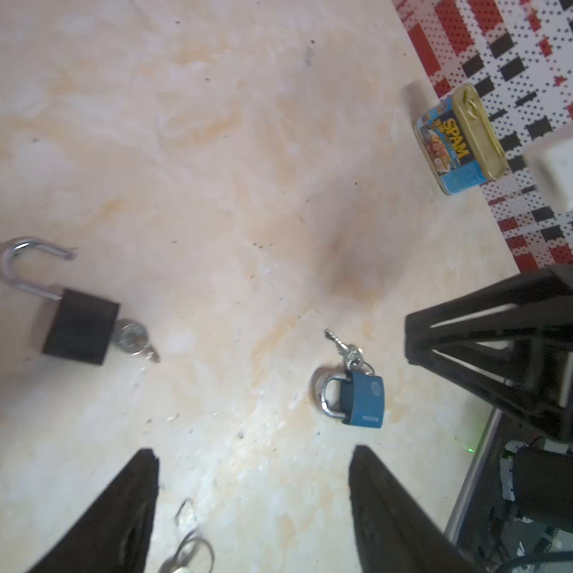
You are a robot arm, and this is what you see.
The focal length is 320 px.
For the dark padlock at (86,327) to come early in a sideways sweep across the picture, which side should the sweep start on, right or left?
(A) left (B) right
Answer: (A) left
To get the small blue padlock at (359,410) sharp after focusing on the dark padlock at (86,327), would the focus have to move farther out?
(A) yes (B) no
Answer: (A) yes
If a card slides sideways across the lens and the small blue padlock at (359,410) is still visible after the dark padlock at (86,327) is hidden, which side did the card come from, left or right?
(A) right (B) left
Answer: (B) left
